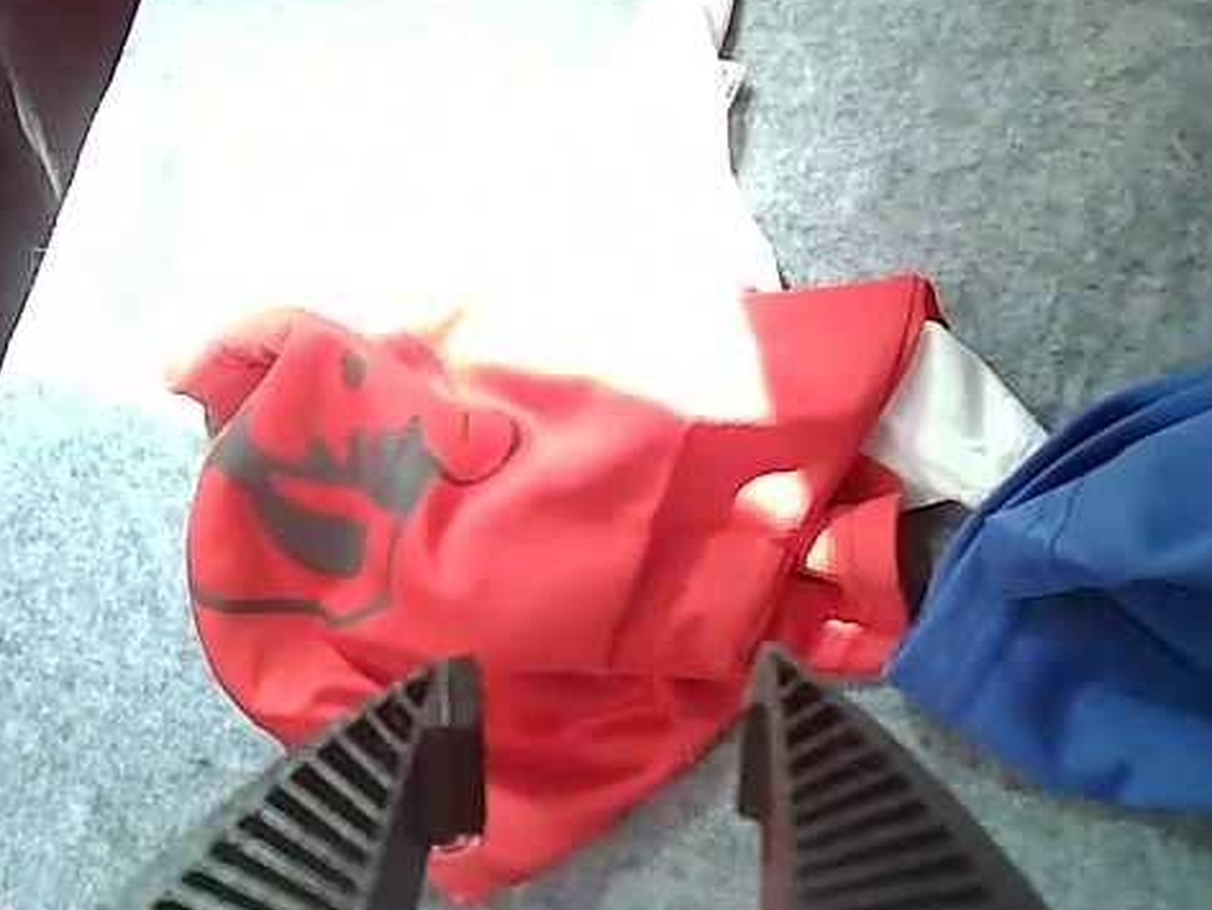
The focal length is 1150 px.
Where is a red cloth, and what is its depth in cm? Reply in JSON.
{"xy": [406, 508], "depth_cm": 27.2}
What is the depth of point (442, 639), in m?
0.273
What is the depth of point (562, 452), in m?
0.271
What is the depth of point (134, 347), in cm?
42.8
